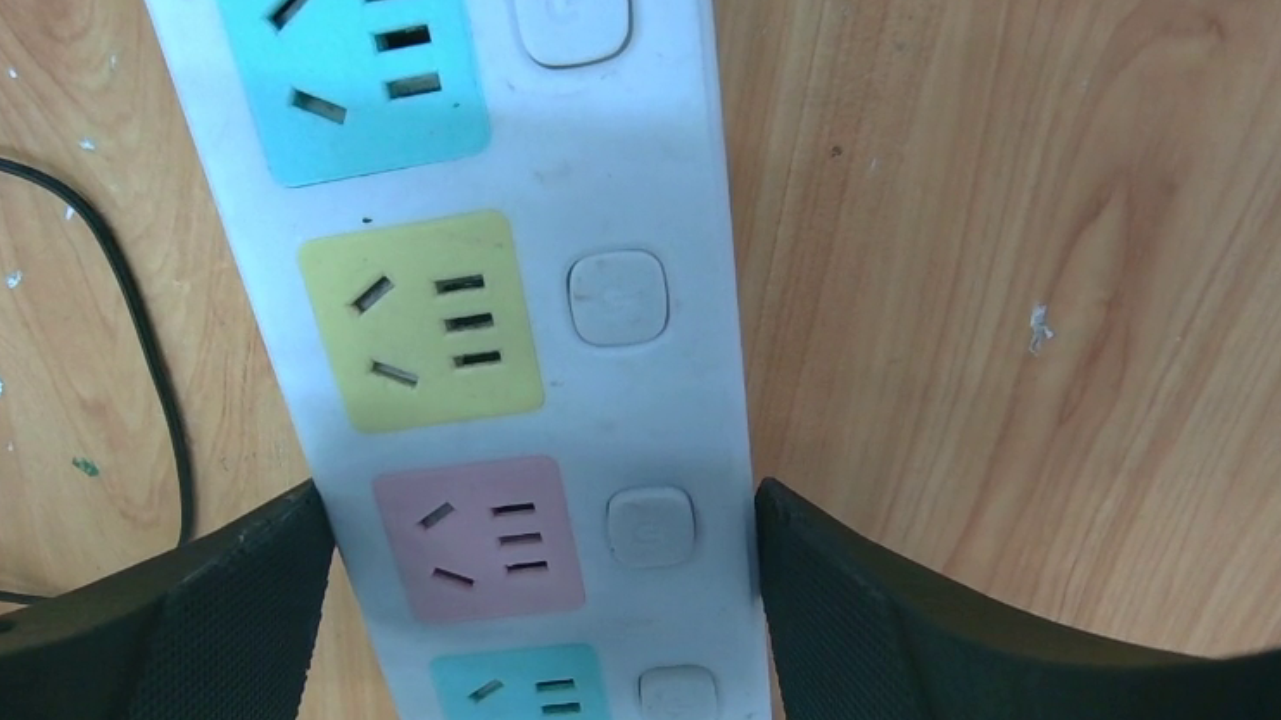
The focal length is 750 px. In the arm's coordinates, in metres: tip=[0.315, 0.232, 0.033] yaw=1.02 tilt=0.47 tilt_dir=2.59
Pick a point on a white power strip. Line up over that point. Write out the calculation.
White power strip: pixel (456, 135)
Where the gripper would land: (545, 492)
Error right in the image ≈ -0.010 m
Error up in the image ≈ 0.069 m
Image right, in the arm's axes = (cos(yaw), sin(yaw)) = (cos(1.02), sin(1.02)) = (0.523, 0.852)
Image up, in the arm's axes = (-sin(yaw), cos(yaw)) = (-0.852, 0.523)
Move = error right × image right + error up × image up = -0.010 × (0.523, 0.852) + 0.069 × (-0.852, 0.523) = (-0.064, 0.028) m
Target = tip + move = (0.315, 0.232) + (-0.064, 0.028) = (0.251, 0.260) m
Length of the move = √((-0.064)² + 0.028²) = 0.070 m
Lined up to begin with (within 0.02 m)? 0.070 ≥ 0.02, so no
